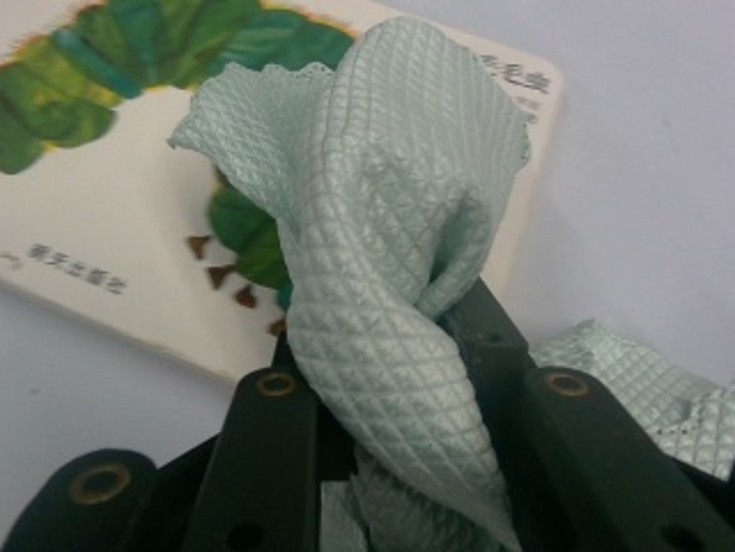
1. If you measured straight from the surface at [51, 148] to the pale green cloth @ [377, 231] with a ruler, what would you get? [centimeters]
About 10.4 cm
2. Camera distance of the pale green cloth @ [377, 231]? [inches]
About 3.1 in
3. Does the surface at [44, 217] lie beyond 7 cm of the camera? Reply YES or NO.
YES
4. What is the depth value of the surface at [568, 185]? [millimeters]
About 153 mm
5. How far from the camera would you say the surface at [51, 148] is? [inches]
About 5.1 in
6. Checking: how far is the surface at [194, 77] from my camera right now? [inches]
About 5.6 in
